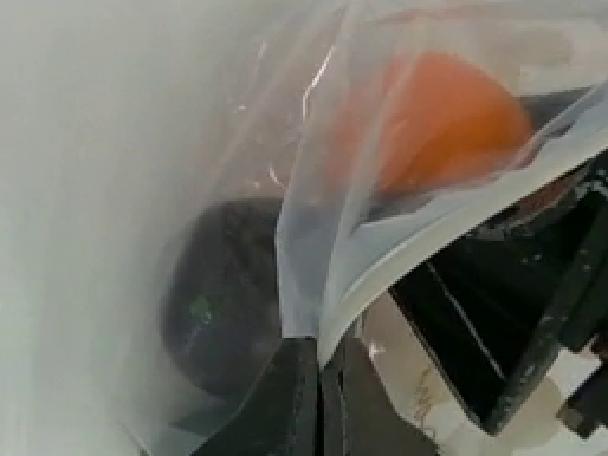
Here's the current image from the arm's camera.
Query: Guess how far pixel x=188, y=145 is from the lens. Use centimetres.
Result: about 32.8 cm
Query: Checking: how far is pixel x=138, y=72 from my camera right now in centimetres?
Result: about 32.4 cm
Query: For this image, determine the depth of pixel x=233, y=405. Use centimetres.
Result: about 32.1 cm
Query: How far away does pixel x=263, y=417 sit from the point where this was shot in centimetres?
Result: about 10.8 cm
